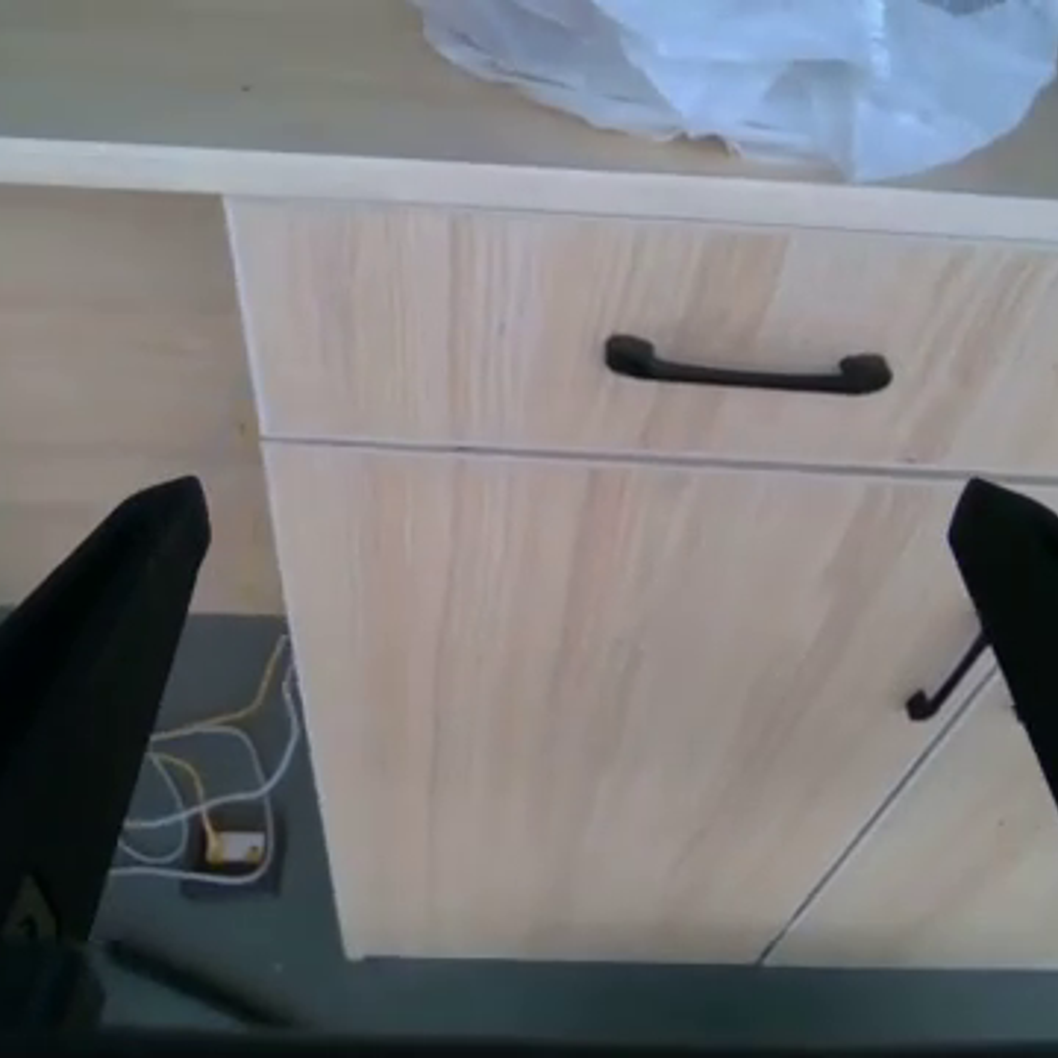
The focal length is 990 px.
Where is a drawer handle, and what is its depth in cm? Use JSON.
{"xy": [859, 377], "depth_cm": 43.9}
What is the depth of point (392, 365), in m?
0.445
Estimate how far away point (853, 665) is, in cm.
62.9
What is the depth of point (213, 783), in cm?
118.8
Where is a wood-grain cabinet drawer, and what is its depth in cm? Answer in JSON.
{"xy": [618, 648], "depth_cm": 61.1}
